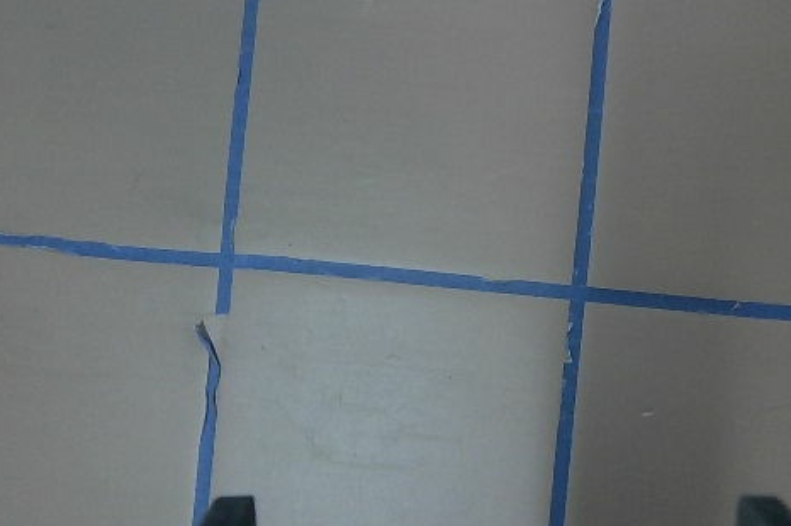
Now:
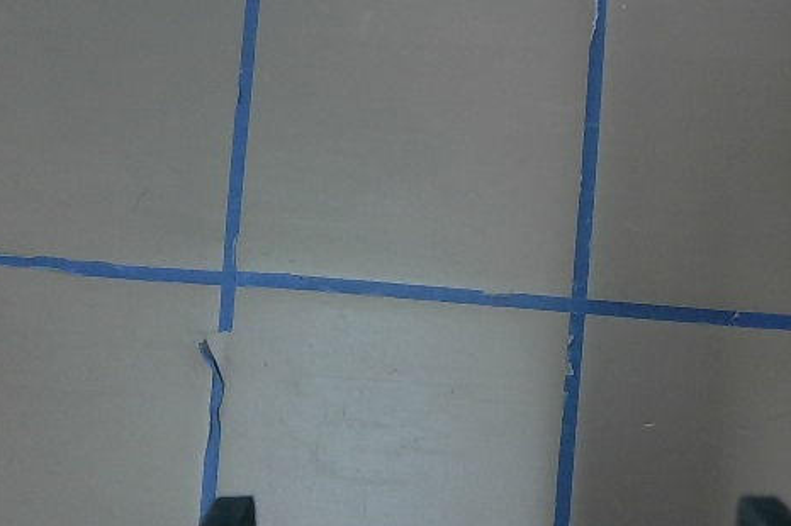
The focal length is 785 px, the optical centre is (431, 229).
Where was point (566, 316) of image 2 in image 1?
[565, 303]
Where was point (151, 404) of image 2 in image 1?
[147, 386]
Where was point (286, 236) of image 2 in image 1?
[284, 219]
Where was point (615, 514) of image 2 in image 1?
[611, 503]
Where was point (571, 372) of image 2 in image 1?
[569, 360]
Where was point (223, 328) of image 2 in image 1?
[220, 310]
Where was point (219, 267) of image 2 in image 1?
[217, 249]
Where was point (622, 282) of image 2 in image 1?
[622, 270]
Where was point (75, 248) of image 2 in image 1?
[72, 228]
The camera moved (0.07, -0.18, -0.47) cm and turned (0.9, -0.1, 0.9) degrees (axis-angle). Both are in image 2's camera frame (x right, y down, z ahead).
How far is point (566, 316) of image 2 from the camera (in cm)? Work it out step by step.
In image 1: (565, 303)
Lens distortion: small
Corrected for the turn = (565, 303) rotated by (-0.9, 0.1, -0.9) degrees = (568, 313)
Shift in y = 313 − 316 = -3 px, too small to triangulate
Depth ≈ 52.6 cm
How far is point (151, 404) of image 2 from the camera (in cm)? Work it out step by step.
In image 1: (147, 386)
Lens distortion: small
Corrected for the turn = (147, 386) rotated by (-0.9, 0.1, -0.9) degrees = (150, 403)
Shift in x = 150 − 151 = -1 px, too small to triangulate
Depth ≈ 55.2 cm
